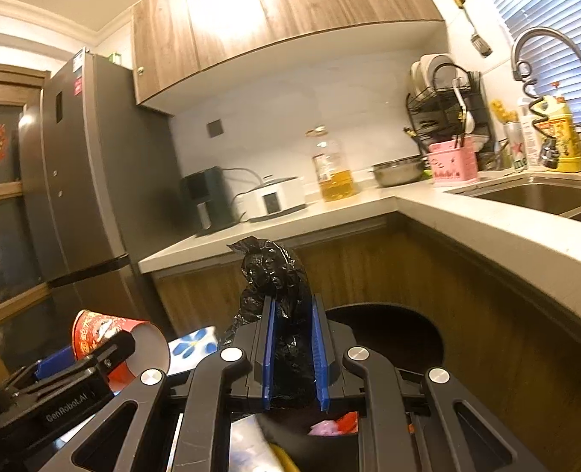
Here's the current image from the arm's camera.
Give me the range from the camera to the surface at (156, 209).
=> Estimated at 113.6 cm.
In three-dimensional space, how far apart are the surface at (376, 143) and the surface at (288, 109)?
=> Straight line: 49.5 cm.
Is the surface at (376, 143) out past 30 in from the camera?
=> yep
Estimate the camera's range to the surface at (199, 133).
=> The surface at (199, 133) sits about 137.7 cm away.
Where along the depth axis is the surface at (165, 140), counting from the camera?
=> Close to 130.1 cm.
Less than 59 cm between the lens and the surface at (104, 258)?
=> nope
